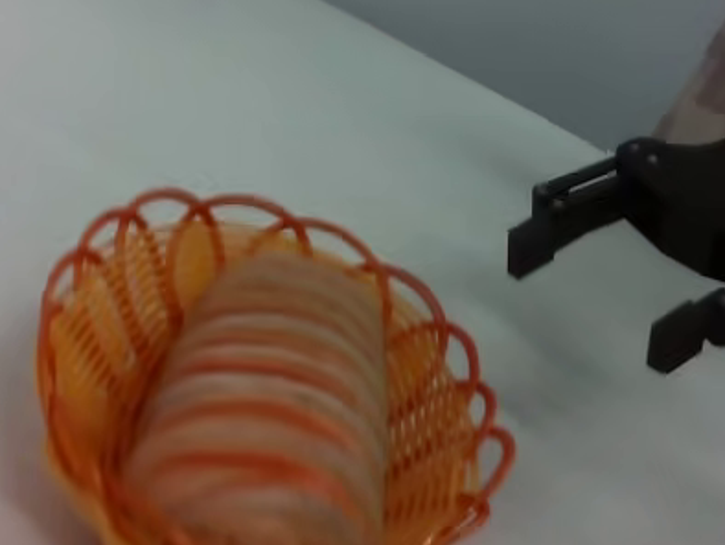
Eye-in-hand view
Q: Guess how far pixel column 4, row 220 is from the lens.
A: Maybe 40.4cm.
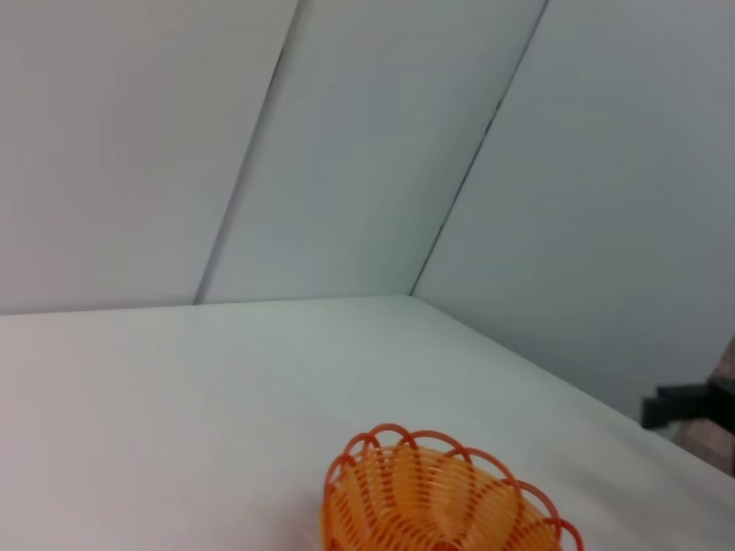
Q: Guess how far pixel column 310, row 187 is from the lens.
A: Maybe 63.9cm.
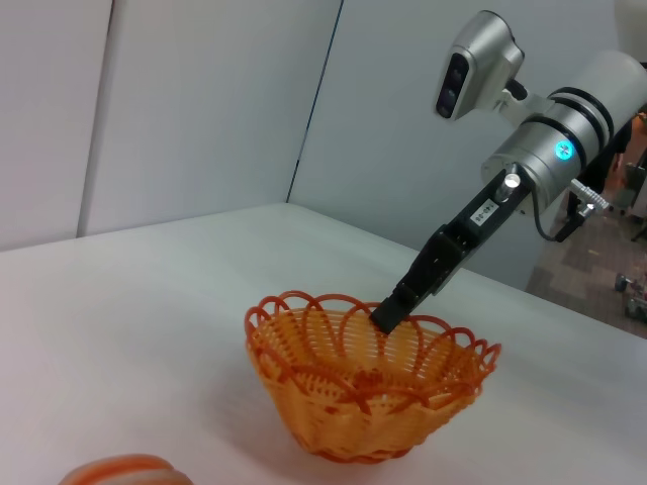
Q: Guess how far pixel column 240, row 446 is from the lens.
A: Maybe 33.4cm.
